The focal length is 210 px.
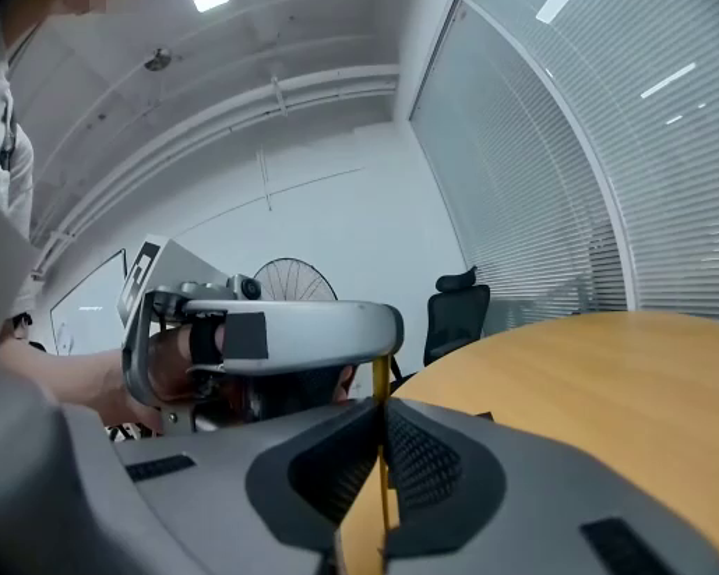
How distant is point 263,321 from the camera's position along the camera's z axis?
0.290ft

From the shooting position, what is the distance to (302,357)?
3.32 inches

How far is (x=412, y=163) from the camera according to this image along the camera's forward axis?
5.557ft

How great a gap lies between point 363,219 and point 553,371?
5.186 feet

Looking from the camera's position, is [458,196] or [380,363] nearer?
[380,363]

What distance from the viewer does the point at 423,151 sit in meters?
1.514

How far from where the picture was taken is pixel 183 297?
10.6 centimetres

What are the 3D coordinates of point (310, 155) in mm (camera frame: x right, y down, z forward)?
(-457, -1189, 1733)

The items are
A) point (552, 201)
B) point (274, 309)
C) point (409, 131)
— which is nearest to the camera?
point (274, 309)

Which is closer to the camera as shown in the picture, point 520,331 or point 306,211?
point 520,331

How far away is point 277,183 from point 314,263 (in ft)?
2.653

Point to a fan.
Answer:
[295, 279]

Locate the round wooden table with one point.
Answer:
(656, 385)

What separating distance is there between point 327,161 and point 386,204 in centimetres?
67.1

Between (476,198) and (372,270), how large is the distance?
35.77 inches

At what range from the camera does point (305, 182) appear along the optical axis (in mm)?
1717

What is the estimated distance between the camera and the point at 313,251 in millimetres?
1677

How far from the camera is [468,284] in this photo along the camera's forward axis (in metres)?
1.266

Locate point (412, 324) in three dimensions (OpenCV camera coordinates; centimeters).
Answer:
(42.0, 29.6, 162.5)

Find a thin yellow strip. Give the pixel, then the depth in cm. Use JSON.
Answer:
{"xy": [380, 373], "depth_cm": 10.6}
